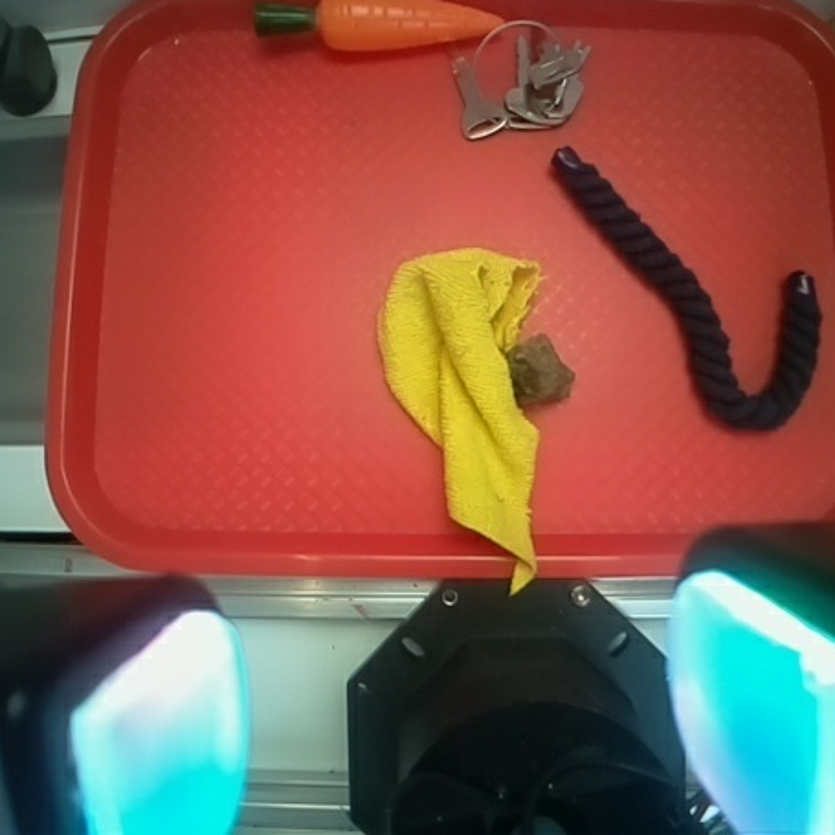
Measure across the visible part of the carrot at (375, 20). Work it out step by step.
Physical size ≈ 12.1 cm
Endpoints: (256, 20), (501, 20)
Apparent size = 501 − 256 = 245 px
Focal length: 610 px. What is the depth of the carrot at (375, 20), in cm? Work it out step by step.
Distance = focal length × physical size ÷ apparent size = 610 × 12.1 ÷ 245 = 30.1 cm
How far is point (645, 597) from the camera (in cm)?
28.5
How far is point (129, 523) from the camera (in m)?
0.28
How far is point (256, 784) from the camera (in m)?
0.28
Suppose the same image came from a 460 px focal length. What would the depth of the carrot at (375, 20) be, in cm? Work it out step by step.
Distance = focal length × physical size ÷ apparent size = 460 × 12.1 ÷ 245 = 22.7 cm
